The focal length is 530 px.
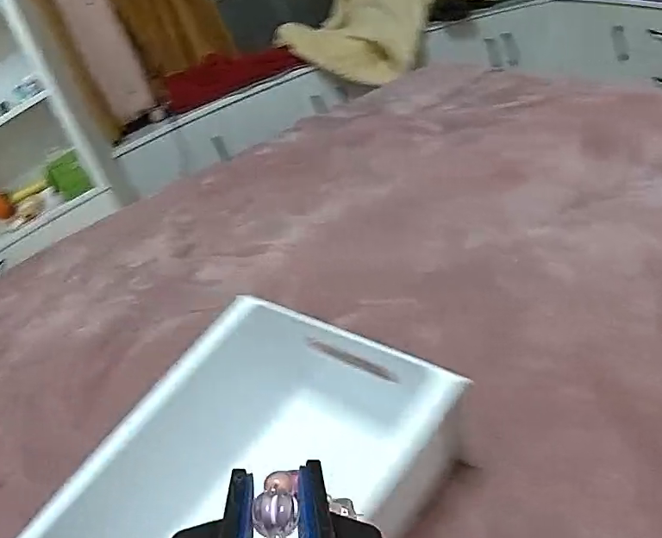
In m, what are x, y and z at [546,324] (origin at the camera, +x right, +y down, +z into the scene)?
(0.180, 0.041, 0.414)

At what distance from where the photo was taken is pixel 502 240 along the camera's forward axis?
20.59 inches

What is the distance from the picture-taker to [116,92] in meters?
1.624

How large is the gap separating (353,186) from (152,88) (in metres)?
1.267

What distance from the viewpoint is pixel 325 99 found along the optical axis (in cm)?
169.8

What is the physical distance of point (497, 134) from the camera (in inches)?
25.51

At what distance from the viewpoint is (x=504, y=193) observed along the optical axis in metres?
0.565

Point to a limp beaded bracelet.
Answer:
(274, 513)

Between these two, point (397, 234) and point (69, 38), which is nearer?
point (397, 234)

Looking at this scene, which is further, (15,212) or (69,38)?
(69,38)

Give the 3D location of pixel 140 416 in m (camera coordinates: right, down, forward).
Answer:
(-0.128, 0.098, 0.332)

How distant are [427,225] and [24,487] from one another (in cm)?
50.7

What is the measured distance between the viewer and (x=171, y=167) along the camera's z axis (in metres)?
1.630

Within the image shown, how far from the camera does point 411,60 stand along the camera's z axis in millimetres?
1637

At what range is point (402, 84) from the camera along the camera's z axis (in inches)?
45.23

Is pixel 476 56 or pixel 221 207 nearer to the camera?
pixel 221 207

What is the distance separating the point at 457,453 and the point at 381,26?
1670 millimetres

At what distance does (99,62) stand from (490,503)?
1748 millimetres
